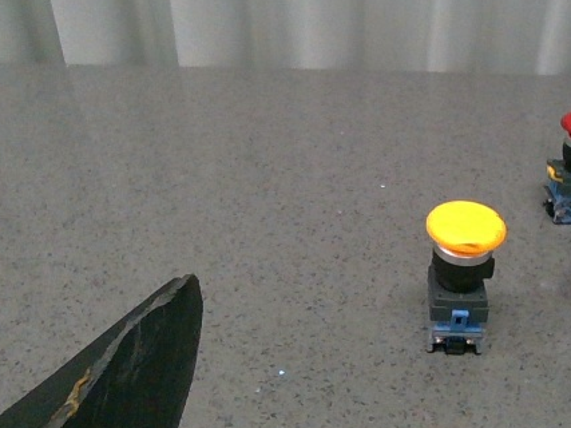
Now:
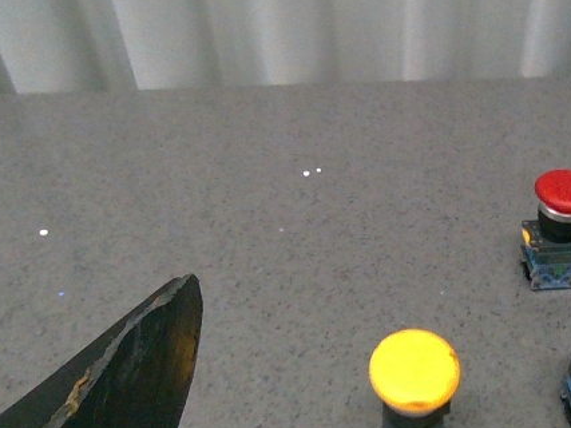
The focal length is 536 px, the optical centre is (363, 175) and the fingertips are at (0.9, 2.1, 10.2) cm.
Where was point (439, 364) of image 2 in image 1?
[487, 222]
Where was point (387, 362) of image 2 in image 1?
[441, 218]
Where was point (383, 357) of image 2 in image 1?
[437, 216]
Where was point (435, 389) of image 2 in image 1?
[485, 236]
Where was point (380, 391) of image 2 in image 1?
[435, 235]
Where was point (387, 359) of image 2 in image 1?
[441, 217]
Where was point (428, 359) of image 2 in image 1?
[477, 218]
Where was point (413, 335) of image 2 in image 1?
[464, 203]
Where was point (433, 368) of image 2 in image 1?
[482, 223]
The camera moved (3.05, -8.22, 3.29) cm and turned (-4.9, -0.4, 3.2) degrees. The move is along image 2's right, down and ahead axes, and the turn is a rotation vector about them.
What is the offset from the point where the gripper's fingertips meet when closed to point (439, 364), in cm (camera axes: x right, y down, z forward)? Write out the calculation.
In image 1: (487, 222)
Lens distortion: small
Without the rotation = (487, 222) rotated by (4.9, 0.4, -3.2) degrees = (492, 169)
Disparity in y = 169 − 364 = -195 px
Pixels from centre = 169 − 175 = -6 px
Depth = (focal length × move down − pixels from centre × move ahead) ÷ disparity = (536 × (-8.22) − (-6) × 3.29) ÷ (-195) = (-4405.92 − (-19.74)) ÷ (-195) = -4386.18 ÷ (-195) = 22.5 cm
Right of the camera = (x − centre x) × depth ÷ focal length = (439 − 363) × 22.5 ÷ 536 = 3.2 cm
Down from the camera = (y − centre y) × depth ÷ focal length = (364 − 175) × 22.5 ÷ 536 = 7.9 cm
Offset = (right, down, depth) − fingertips = (3.2, 7.9, 22.5) − (0.9, 2.1, 10.2) = (2.3, 5.8, 12.3) cm
Between the fingers? no
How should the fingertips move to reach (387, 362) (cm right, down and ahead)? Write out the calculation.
In image 1: (441, 218)
Lens distortion: small
Without the rotation = (441, 218) rotated by (4.9, 0.4, -3.2) degrees = (446, 168)
Disparity in y = 168 − 362 = -194 px
Pixels from centre = 168 − 175 = -7 px
Depth = (focal length × move down − pixels from centre × move ahead) ÷ disparity = (536 × (-8.22) − (-7) × 3.29) ÷ (-194) = (-4405.92 − (-23.03)) ÷ (-194) = -4382.89 ÷ (-194) = 22.6 cm
Right of the camera = (x − centre x) × depth ÷ focal length = (387 − 363) × 22.6 ÷ 536 = 1.0 cm
Down from the camera = (y − centre y) × depth ÷ focal length = (362 − 175) × 22.6 ÷ 536 = 7.9 cm
Offset = (right, down, depth) − fingertips = (1.0, 7.9, 22.6) − (0.9, 2.1, 10.2) = (0.1, 5.8, 12.4) cm
Between the fingers? no
